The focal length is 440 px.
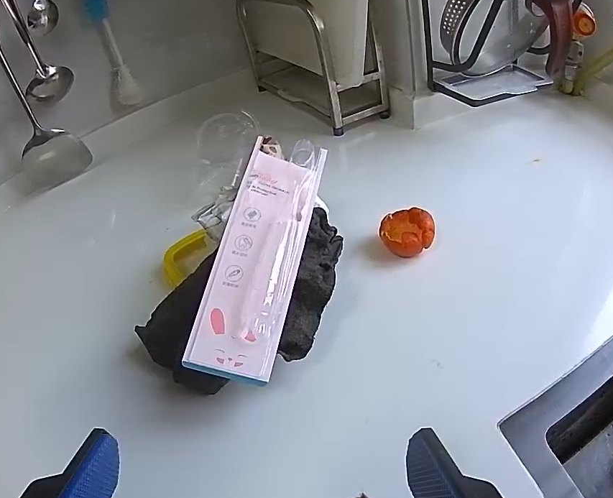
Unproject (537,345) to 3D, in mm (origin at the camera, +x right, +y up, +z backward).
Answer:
(167, -61, -280)

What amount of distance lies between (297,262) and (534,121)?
1.359 ft

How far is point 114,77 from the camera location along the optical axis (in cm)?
56.3

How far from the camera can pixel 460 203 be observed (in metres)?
0.399

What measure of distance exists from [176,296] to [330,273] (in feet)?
0.360

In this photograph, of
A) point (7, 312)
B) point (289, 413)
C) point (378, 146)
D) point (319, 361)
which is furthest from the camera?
point (378, 146)

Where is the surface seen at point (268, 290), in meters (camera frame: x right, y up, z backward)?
(-0.024, -0.026, -0.276)

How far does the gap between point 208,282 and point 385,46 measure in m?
0.373

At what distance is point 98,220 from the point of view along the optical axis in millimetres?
478

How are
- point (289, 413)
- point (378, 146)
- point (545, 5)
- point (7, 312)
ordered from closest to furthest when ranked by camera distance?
point (289, 413) < point (545, 5) < point (7, 312) < point (378, 146)

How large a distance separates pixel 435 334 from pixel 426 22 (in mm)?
344

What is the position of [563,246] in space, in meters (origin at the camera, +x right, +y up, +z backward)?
(0.228, 0.012, -0.345)

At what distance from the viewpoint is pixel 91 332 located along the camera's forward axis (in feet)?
1.142

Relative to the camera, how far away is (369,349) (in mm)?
298

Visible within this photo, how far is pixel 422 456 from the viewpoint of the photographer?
0.100 m

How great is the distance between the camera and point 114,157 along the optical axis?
592 mm

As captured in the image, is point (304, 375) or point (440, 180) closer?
point (304, 375)

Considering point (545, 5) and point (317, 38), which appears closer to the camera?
point (545, 5)

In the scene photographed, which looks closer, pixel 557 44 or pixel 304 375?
pixel 304 375

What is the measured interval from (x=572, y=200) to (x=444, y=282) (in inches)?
7.45

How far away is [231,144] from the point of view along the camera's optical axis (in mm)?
478

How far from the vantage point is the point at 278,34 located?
530 millimetres

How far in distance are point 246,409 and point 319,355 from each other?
0.063m
